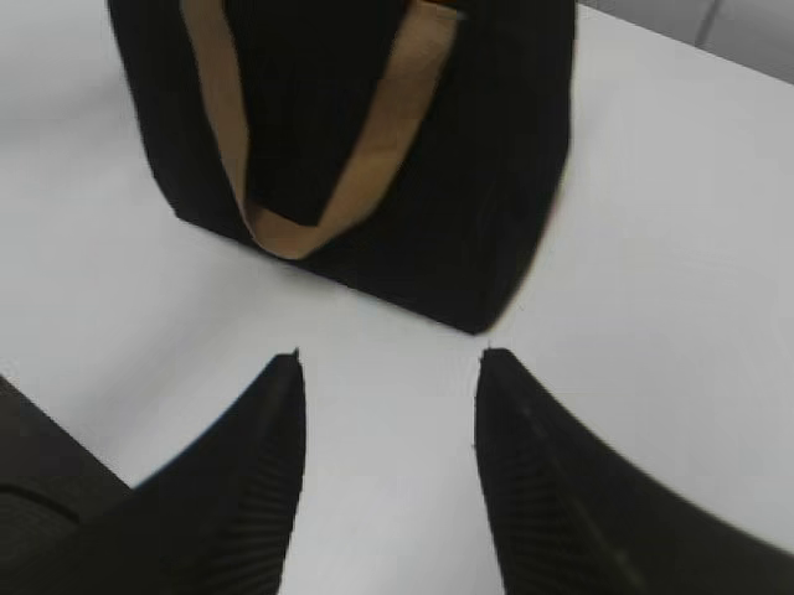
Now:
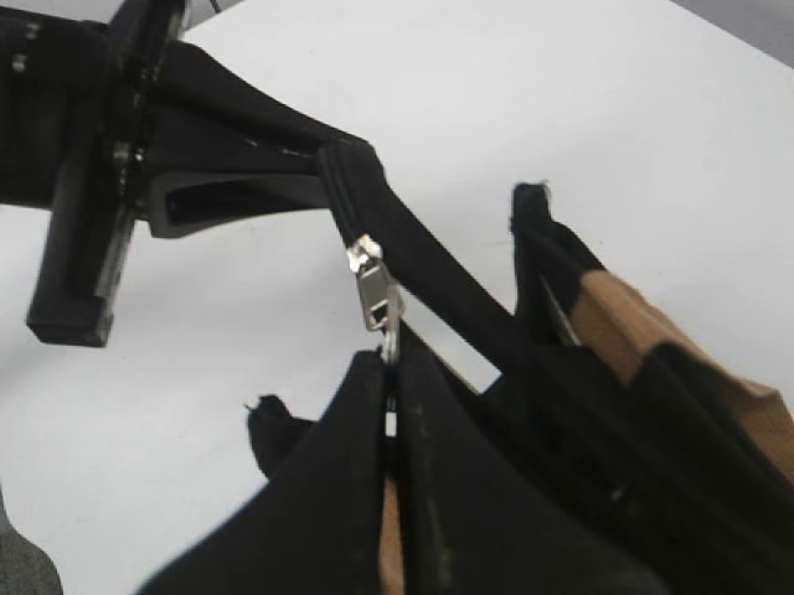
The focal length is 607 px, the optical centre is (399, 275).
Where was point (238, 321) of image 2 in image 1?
[73, 105]
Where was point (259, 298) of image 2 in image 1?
[88, 87]
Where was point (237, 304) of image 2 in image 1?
[68, 95]
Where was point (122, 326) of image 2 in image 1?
out of view
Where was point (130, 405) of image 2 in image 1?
out of view
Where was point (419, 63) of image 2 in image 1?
out of view
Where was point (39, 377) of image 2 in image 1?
out of view
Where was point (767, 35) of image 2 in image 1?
out of view
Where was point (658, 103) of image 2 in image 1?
out of view
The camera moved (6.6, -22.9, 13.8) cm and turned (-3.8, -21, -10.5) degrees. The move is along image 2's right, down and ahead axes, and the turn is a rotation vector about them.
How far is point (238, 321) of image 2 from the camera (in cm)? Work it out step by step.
In image 1: (73, 105)
Lens distortion: small
With the camera's turn undone = (73, 105) rotated by (3.8, 21, 10.5) degrees = (352, 48)
Shift in y = 48 - 321 = -273 px
Pixels from centre = 48 - 275 = -227 px
Depth = (focal length · move down - pixels from centre · move ahead) / shift = (607 · (-22.9) - (-227) · 13.8) / (-273) = (-13900.3 - (-3132.6)) / (-273) = -10767.7 / (-273) = 39.4 cm
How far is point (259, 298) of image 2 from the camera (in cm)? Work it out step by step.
In image 1: (88, 87)
Lens distortion: small
With the camera's turn undone = (88, 87) rotated by (3.8, 21, 10.5) degrees = (367, 32)
Shift in y = 32 - 298 = -266 px
Pixels from centre = 32 - 275 = -243 px
Depth = (focal length · move down - pixels from centre · move ahead) / shift = (607 · (-22.9) - (-243) · 13.8) / (-266) = (-13900.3 - (-3353.4)) / (-266) = -10546.9 / (-266) = 39.6 cm
